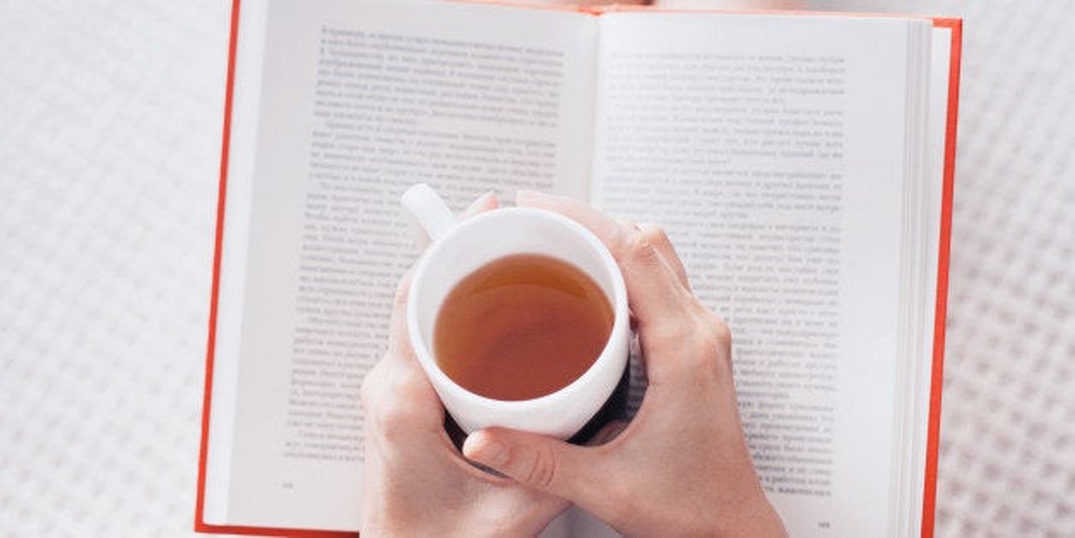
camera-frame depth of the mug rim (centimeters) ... 58.1
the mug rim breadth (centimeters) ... 8.1
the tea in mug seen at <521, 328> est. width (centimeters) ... 7.3
